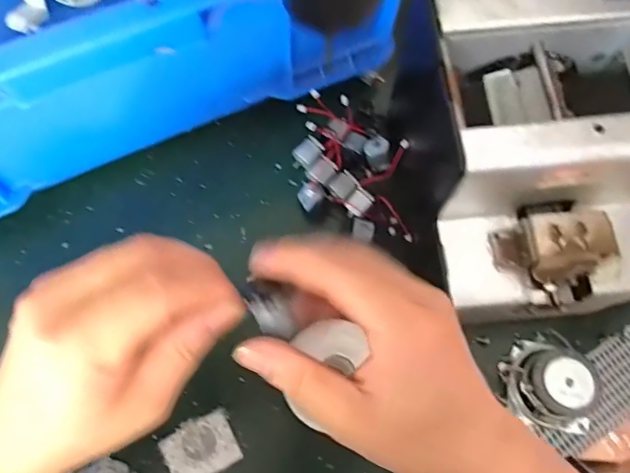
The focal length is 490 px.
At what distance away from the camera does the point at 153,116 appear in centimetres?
34.5

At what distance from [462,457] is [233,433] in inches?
7.64

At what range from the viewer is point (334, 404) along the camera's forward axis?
186 millimetres

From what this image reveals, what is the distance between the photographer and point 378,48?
381 mm

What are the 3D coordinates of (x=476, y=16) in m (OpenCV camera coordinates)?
(0.087, -0.119, 0.271)

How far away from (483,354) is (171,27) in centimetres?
29.7

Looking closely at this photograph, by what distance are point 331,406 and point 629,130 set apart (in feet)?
0.66

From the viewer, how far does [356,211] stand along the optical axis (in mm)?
376

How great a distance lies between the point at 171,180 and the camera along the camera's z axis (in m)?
0.39

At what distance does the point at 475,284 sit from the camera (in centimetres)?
29.0

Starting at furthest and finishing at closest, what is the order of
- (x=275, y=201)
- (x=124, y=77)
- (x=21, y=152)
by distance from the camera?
(x=275, y=201) → (x=21, y=152) → (x=124, y=77)

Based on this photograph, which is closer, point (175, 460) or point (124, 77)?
point (124, 77)

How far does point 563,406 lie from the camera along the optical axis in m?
0.31

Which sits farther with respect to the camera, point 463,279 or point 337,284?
point 463,279

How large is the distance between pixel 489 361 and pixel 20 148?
13.79 inches

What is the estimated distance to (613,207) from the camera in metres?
0.30

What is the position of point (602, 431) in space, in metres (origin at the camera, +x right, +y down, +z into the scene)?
(0.196, 0.132, 0.334)

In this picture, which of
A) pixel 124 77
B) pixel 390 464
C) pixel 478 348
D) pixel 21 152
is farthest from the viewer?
pixel 478 348

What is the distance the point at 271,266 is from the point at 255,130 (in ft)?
0.79

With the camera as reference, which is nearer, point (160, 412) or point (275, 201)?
point (160, 412)

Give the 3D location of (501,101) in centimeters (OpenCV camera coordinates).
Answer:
(10.6, -7.6, 28.2)

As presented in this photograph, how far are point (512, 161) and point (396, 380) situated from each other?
134 mm

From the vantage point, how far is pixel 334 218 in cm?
38.6
